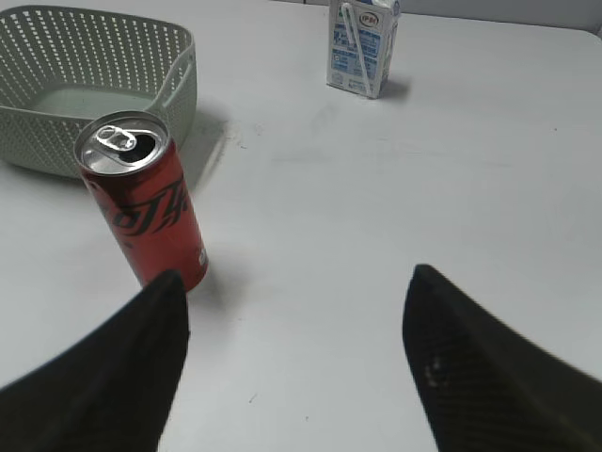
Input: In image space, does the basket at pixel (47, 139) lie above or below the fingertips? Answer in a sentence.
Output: The basket at pixel (47, 139) appears above the fingertips in the picture.
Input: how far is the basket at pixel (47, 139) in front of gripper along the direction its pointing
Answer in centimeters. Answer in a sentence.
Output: That'd be 28.3 cm.
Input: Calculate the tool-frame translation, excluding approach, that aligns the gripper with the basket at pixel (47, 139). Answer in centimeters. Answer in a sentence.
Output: It's 20.4 cm to the left and 3.5 cm down in the gripper's frame.
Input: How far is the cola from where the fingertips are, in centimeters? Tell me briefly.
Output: 18.8 cm in a straight line.
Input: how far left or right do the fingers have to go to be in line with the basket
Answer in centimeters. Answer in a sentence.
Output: My estimate is 20.4 cm to the left.
